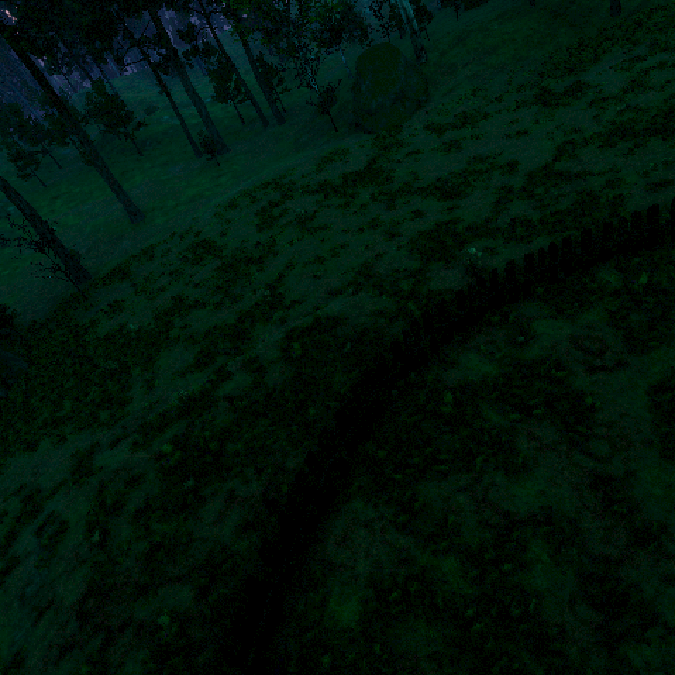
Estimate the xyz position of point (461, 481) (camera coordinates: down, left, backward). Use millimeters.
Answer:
(3041, -2609, -9118)

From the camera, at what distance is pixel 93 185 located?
57910 millimetres

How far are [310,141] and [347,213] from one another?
2298cm

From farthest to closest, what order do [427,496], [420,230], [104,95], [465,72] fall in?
[104,95] → [465,72] → [420,230] → [427,496]

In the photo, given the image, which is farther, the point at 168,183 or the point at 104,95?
the point at 104,95

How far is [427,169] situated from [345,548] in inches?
931

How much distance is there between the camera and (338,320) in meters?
14.5

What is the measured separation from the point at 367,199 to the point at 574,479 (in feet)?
67.3

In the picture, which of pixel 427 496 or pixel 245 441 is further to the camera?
pixel 245 441

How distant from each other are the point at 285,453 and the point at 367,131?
3436 centimetres

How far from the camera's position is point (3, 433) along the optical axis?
2063 centimetres

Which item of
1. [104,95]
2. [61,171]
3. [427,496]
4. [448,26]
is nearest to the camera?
[427,496]

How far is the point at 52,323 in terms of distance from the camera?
102 feet

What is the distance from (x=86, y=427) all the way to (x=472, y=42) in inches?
1547

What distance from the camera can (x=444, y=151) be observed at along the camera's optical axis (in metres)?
27.7

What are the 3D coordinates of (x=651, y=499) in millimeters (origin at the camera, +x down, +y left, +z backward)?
(3338, -6441, -8737)

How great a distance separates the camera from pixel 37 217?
1342 inches

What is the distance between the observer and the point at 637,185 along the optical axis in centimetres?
1612

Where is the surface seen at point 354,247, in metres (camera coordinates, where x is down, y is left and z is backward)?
(-4.14, -0.84, -21.81)

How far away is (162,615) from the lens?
25.7 feet

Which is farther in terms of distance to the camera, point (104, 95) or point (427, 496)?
point (104, 95)

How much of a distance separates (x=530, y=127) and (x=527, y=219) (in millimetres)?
10799

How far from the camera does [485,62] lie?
1416 inches
